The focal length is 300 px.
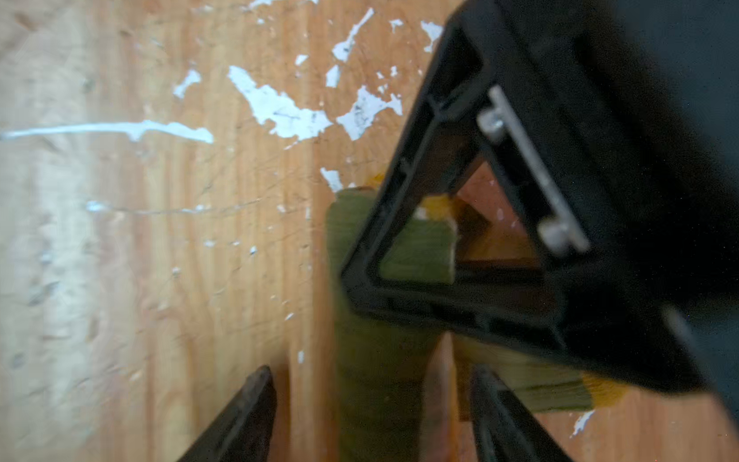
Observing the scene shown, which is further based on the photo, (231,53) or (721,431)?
(721,431)

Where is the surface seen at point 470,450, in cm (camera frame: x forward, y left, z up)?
(15.6, -5.1, -10.2)

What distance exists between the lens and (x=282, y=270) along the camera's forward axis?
0.372 feet

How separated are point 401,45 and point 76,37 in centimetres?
11.4

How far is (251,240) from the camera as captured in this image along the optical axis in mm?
108

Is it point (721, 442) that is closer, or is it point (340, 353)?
point (340, 353)

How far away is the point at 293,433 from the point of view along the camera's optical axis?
117 mm

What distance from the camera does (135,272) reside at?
95 mm

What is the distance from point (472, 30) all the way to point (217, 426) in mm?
94

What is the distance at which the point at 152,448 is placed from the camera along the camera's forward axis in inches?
3.88

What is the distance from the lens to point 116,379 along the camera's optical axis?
9.4 centimetres

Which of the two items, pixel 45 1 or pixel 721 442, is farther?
pixel 721 442

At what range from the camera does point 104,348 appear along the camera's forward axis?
93mm

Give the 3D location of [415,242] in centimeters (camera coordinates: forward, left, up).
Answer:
(8.8, -1.3, -0.3)

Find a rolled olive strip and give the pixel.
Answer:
(373, 390)

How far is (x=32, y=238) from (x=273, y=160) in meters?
0.069

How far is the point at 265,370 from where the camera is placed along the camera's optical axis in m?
0.092

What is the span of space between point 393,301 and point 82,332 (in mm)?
91
